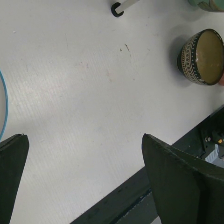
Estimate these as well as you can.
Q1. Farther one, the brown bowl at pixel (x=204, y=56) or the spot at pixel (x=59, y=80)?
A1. Farther: the brown bowl at pixel (x=204, y=56)

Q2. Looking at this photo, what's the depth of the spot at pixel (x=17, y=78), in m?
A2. The spot at pixel (x=17, y=78) sits about 0.268 meters away.

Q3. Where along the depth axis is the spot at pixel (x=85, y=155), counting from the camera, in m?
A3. It's roughly 0.339 meters from the lens.

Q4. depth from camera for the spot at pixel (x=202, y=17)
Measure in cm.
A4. It's 52.3 centimeters away.

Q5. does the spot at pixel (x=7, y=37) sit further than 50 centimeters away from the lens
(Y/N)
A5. N

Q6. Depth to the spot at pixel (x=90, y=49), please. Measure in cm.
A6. Looks like 33.8 centimeters.

